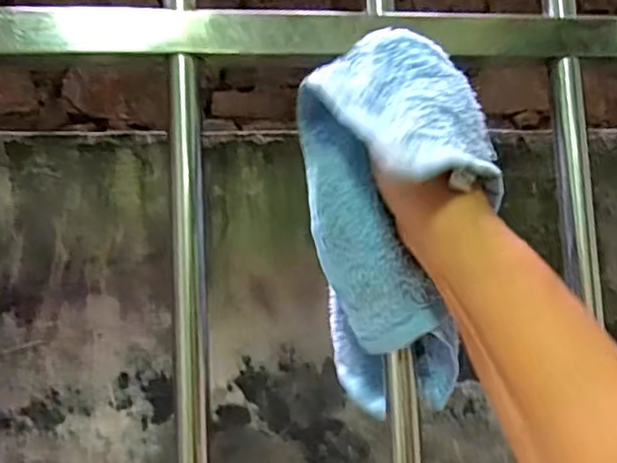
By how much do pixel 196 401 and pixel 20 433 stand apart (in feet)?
2.14

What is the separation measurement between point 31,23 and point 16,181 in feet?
2.05

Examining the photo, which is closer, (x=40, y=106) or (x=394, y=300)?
(x=394, y=300)

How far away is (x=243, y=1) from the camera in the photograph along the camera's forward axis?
73.55 inches

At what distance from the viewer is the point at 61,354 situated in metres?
0.84

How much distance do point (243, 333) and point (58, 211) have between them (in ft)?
1.05

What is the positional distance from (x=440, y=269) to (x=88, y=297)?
2.308 ft

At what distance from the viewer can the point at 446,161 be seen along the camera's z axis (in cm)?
24.9

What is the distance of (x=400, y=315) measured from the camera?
11.87 inches

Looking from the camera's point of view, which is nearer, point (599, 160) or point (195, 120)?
point (195, 120)

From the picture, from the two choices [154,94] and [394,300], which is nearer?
[394,300]

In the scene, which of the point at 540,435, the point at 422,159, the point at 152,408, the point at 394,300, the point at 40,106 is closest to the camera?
the point at 540,435

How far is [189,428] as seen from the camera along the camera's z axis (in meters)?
0.30

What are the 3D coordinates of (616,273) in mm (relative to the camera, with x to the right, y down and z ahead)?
(504, 68, 990)

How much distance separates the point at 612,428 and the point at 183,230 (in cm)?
21.0

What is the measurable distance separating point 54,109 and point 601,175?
58.59 inches

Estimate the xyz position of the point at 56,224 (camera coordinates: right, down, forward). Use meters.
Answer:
(-0.362, -0.010, 0.870)

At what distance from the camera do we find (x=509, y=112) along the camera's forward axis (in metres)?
1.92

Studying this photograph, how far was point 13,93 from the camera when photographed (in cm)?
175.1

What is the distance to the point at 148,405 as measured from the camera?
0.85 m

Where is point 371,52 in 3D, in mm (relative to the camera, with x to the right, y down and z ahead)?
(32, -91, 309)

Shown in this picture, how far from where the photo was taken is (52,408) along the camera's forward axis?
0.83 metres

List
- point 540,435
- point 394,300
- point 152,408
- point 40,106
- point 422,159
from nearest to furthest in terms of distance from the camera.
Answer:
1. point 540,435
2. point 422,159
3. point 394,300
4. point 152,408
5. point 40,106
